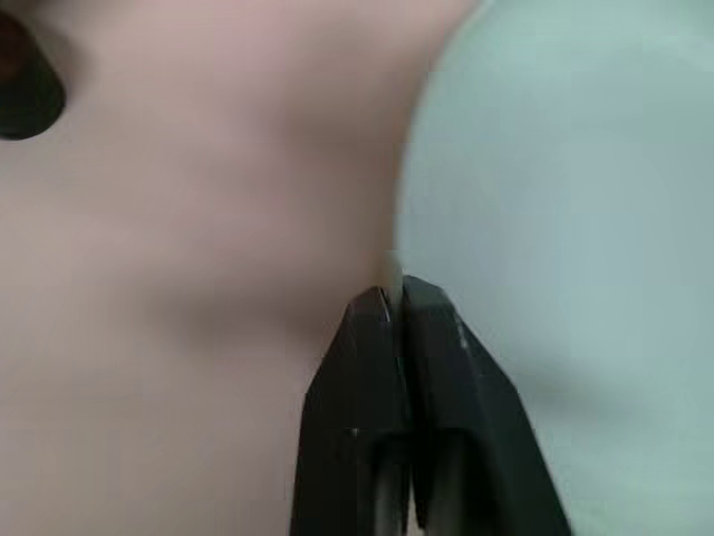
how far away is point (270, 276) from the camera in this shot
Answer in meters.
about 0.126 m
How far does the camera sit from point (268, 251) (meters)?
about 0.127 m
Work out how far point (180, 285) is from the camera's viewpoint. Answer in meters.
about 0.121 m
